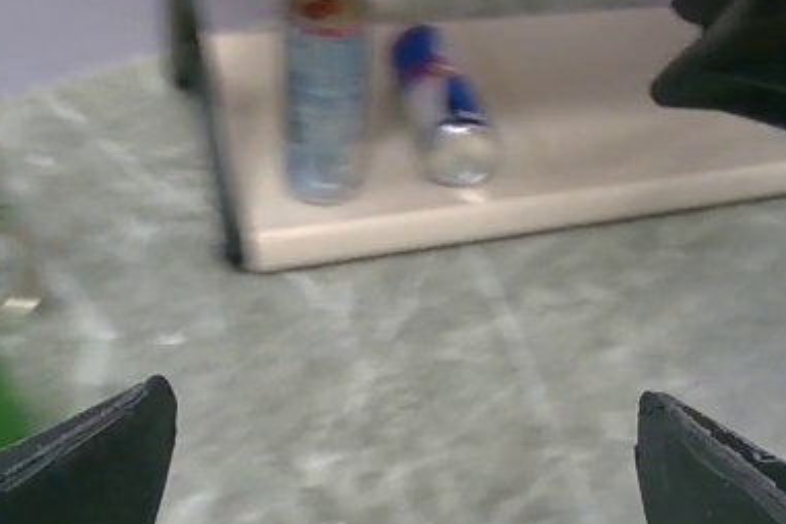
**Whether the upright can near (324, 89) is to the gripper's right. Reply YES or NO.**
NO

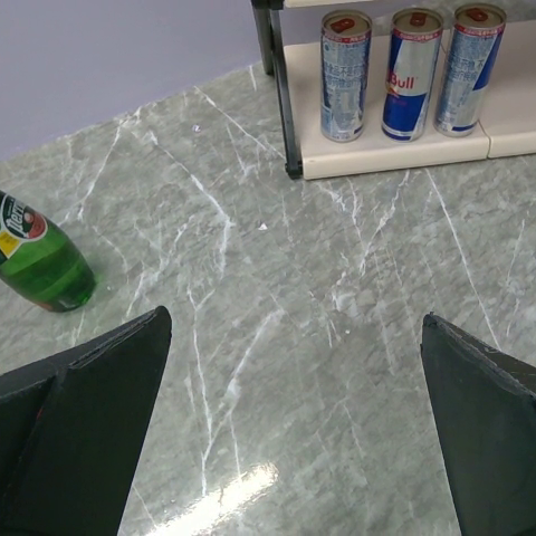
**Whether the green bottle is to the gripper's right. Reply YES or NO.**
NO

